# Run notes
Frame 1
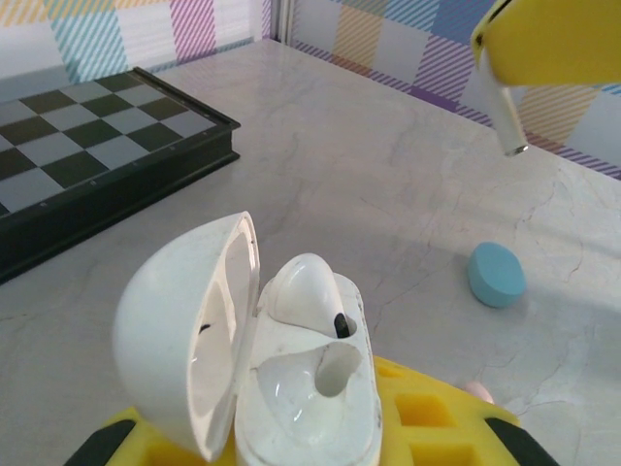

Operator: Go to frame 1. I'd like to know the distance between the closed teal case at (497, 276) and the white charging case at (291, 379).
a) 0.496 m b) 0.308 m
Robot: b
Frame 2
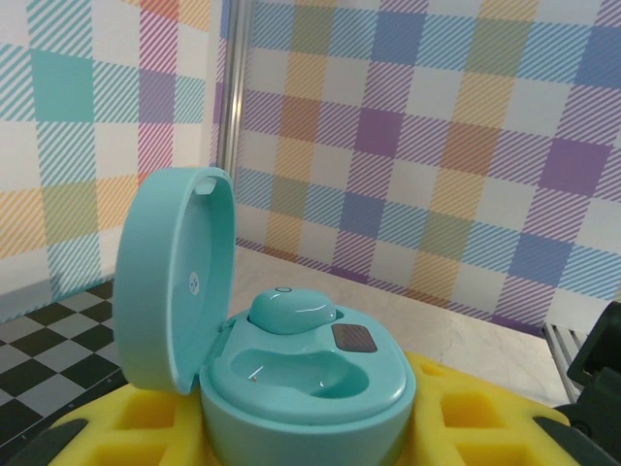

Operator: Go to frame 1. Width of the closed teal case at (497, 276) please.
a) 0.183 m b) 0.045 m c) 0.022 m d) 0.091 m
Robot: b
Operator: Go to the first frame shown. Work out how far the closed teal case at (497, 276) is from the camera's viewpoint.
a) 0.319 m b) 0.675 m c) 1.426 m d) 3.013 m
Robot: a
